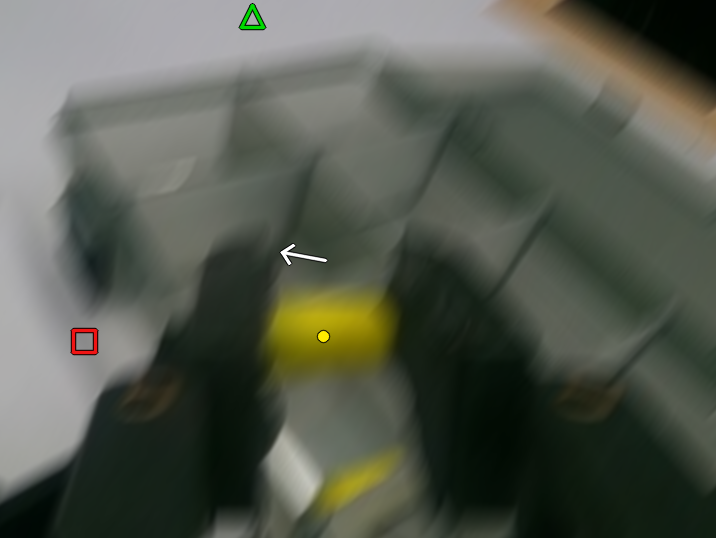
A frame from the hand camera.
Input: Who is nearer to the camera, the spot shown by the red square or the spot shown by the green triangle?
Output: That's the spot shown by the red square.
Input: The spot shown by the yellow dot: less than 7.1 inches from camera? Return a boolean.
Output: True
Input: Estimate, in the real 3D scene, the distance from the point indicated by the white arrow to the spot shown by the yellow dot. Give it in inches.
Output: Around 5.1 inches, point to point.
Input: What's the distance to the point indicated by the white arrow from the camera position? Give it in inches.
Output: Maybe 9.0 inches.
